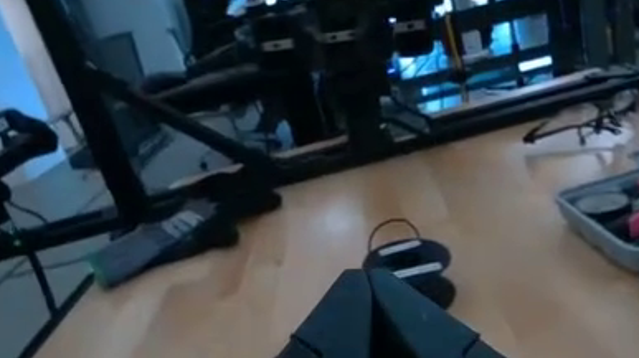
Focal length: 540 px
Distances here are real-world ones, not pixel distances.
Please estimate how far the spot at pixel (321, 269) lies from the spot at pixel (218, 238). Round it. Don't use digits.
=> Seven inches
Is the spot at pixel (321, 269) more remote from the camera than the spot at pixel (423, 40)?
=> No
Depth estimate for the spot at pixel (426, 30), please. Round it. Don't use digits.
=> Twenty-three inches
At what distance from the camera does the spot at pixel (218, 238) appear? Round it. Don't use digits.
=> Twenty-four inches
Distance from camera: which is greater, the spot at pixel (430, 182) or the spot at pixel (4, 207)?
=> The spot at pixel (4, 207)
